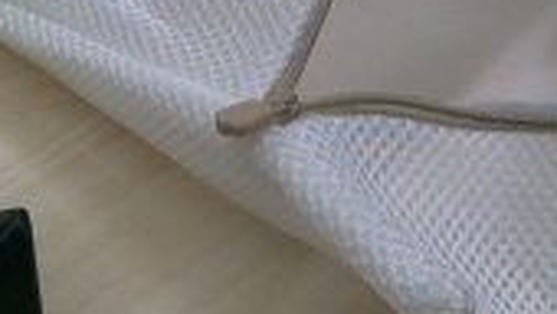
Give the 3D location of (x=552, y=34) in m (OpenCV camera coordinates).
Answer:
(0.124, -0.056, 0.323)

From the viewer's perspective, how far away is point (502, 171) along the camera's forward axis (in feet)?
0.75

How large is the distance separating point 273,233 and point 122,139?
0.07 meters

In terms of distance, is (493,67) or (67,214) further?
(493,67)

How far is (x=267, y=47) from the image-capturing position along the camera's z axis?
0.24 metres

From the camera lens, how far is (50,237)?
230mm

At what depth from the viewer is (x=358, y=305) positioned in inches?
8.84

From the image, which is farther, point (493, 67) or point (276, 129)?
point (493, 67)

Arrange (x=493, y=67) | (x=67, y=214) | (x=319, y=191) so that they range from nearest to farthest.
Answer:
(x=319, y=191)
(x=67, y=214)
(x=493, y=67)

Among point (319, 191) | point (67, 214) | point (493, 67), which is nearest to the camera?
point (319, 191)

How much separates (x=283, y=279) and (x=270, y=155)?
0.153 ft

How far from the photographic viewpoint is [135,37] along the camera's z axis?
251 mm

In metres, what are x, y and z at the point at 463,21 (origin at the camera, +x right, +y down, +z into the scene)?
(0.083, -0.061, 0.320)

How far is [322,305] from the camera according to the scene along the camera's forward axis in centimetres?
22.3

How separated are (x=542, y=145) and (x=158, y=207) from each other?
130 mm

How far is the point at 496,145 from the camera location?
0.760 ft

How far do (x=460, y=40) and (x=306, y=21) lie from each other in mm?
107

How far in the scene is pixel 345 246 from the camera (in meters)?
0.19

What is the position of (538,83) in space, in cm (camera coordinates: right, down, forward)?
(11.0, -3.1, 29.9)

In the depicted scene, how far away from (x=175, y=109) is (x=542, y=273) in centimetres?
12.5

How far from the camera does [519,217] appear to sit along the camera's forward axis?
8.87 inches

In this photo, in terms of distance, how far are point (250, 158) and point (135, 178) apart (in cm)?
6.0
